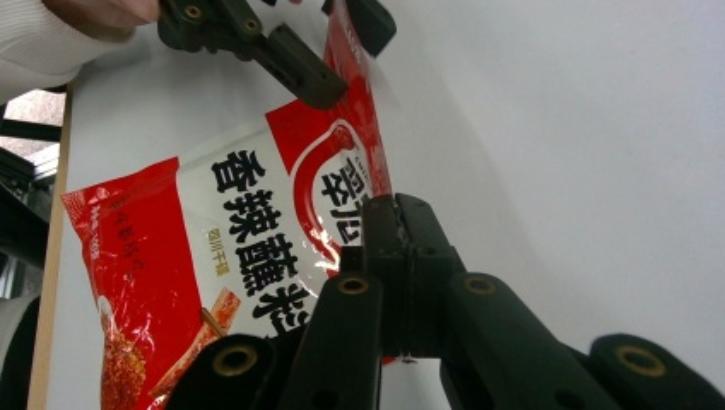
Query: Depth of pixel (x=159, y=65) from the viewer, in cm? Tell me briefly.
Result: The camera is separated from pixel (x=159, y=65) by 26.4 cm.
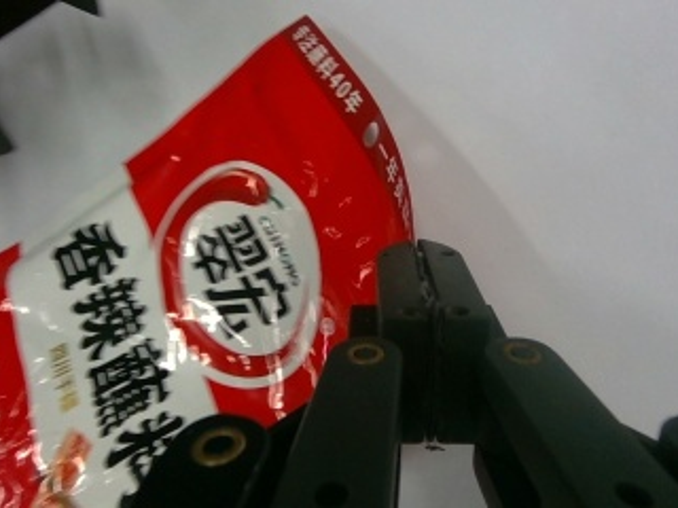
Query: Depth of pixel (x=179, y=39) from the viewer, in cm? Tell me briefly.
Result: The camera is separated from pixel (x=179, y=39) by 22.1 cm.
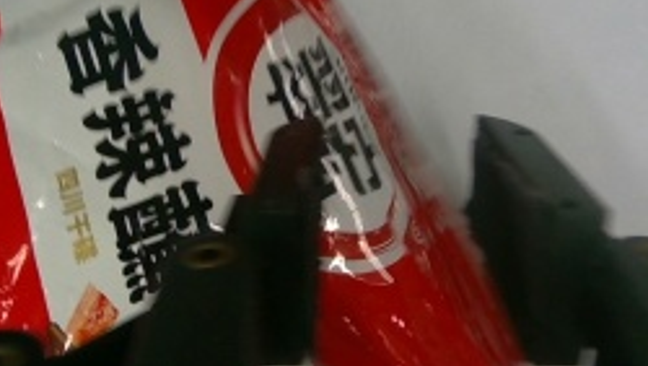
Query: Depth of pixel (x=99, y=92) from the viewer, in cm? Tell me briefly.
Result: The camera is separated from pixel (x=99, y=92) by 15.9 cm.
